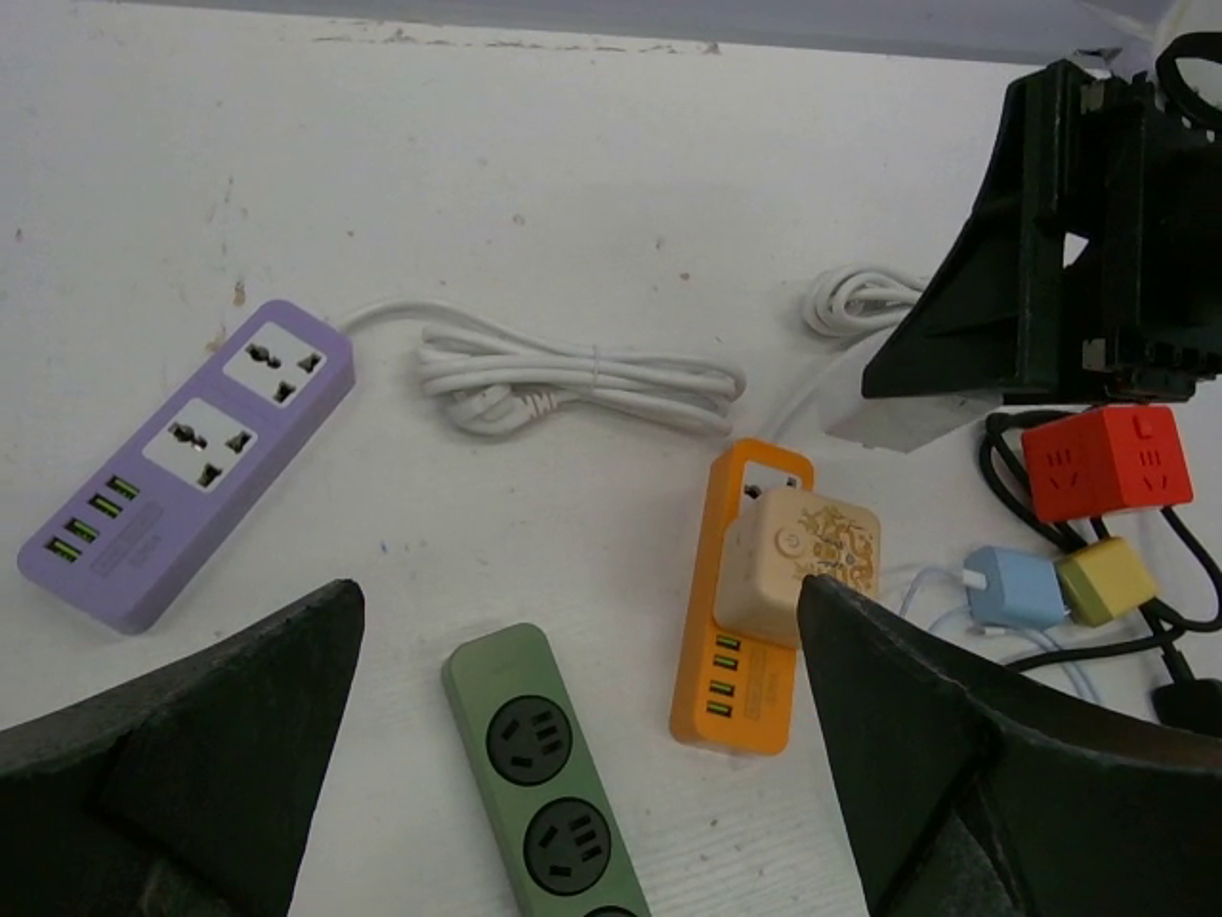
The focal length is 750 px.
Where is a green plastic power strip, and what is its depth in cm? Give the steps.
Pixel: (541, 788)
Endpoints: (486, 804), (592, 766)
Apparent span = √((592 − 486)² + (804 − 766)²) = 113 px
Actual span ≈ 4.6 cm
Depth = focal length × actual span ÷ apparent span = 750 × 4.6 ÷ 113 = 30.5 cm
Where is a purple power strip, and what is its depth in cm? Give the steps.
Pixel: (149, 516)
Endpoints: (69, 603), (339, 333)
Apparent span = √((339 − 69)² + (603 − 333)²) = 382 px
Actual span ≈ 15.8 cm
Depth = focal length × actual span ÷ apparent span = 750 × 15.8 ÷ 382 = 31.0 cm
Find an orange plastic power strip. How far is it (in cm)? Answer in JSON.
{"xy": [732, 705], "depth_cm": 34.4}
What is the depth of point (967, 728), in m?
0.080
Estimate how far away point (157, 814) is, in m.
0.079
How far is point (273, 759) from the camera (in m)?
0.107
